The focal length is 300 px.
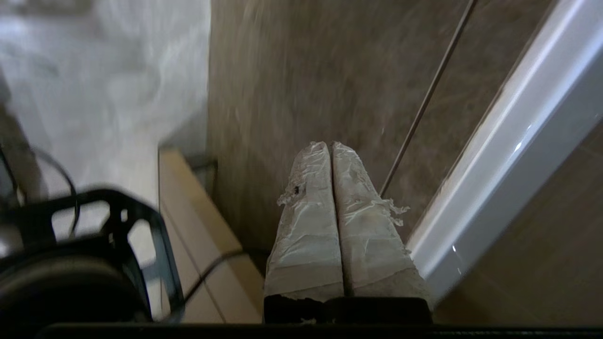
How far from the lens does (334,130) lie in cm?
45.5

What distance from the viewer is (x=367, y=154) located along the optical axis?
1.366 ft

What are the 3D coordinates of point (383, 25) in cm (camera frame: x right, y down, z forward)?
(8.9, -16.5, 34.4)

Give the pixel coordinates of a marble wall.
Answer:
[321, 70]

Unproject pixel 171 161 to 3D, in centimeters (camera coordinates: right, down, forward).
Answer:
(-33.6, -2.3, 76.8)

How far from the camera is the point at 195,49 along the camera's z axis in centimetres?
66.6

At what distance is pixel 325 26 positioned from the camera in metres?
0.411

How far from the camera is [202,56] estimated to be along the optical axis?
2.257ft

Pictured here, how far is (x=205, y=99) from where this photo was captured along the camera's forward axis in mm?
762

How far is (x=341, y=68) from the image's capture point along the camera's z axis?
41.1 cm

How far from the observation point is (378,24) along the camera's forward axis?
348mm
